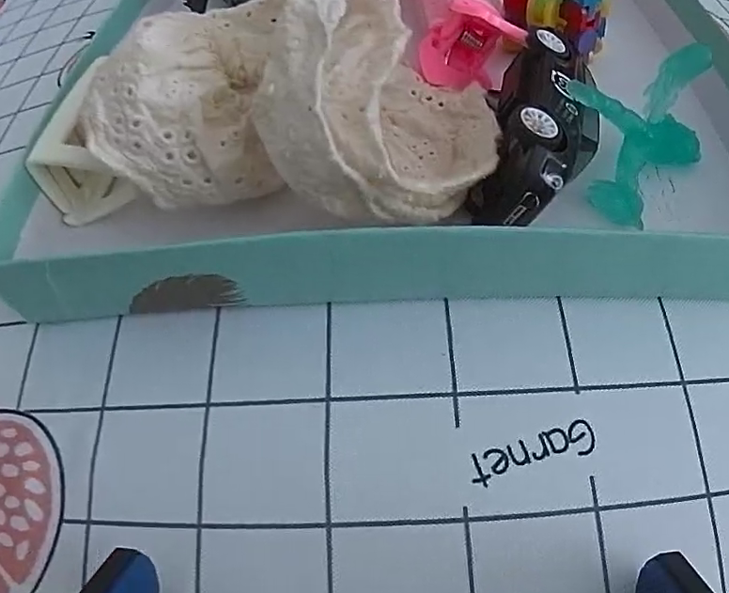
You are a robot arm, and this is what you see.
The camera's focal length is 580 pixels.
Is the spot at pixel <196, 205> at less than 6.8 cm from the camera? No
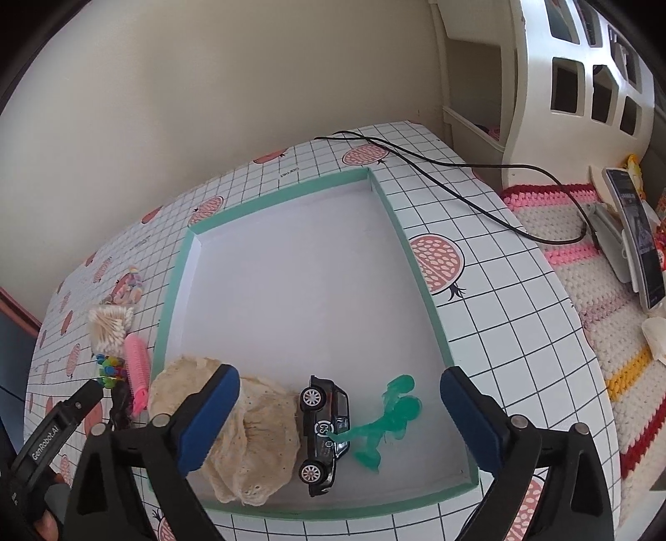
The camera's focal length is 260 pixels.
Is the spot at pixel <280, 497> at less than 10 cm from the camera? No
